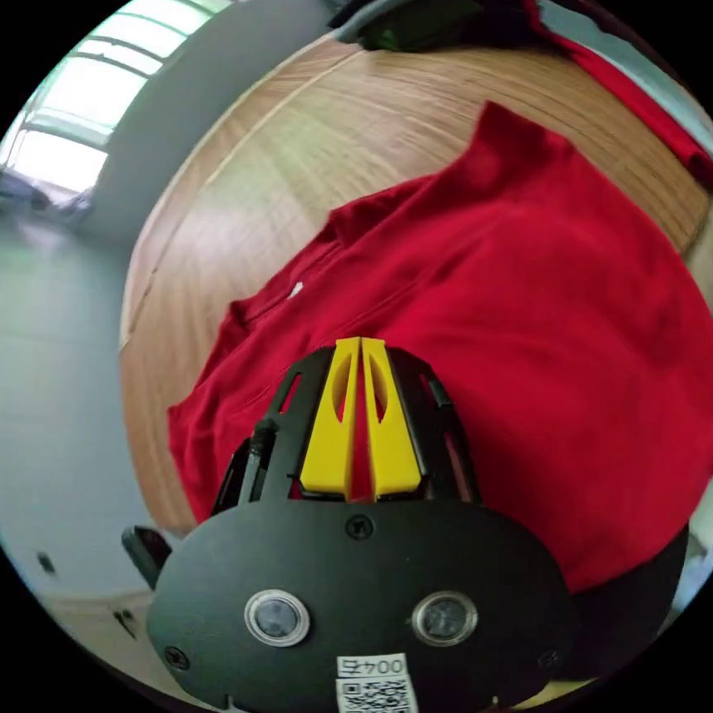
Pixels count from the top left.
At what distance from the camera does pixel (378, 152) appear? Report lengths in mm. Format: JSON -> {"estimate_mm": 221}
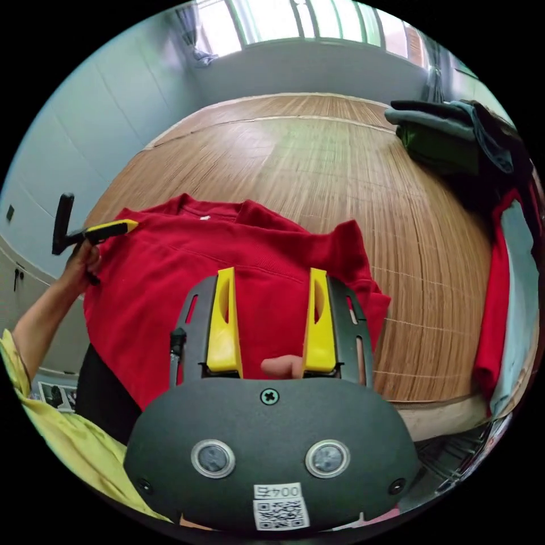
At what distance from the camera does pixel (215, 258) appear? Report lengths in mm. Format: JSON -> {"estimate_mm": 223}
